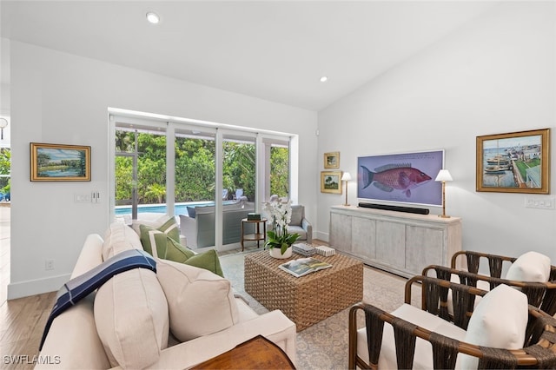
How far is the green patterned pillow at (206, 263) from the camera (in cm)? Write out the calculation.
Edges: (184, 262), (224, 276)
Actual span ≈ 23.7 cm
Span in pixels = sqrt((224 - 184)^2 + (276 - 262)^2) = 42 px
Focal length ≈ 250 px
Distance = focal length * actual span / span in pixels = 250 * 23.7 / 42 = 141.1 cm
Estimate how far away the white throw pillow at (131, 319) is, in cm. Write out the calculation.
Edges: (133, 269), (132, 369)
Actual span ≈ 35.5 cm
Span in pixels = sqrt((133 - 132)^2 + (369 - 269)^2) = 100 px
Distance = focal length * actual span / span in pixels = 250 * 35.5 / 100 = 88.8 cm
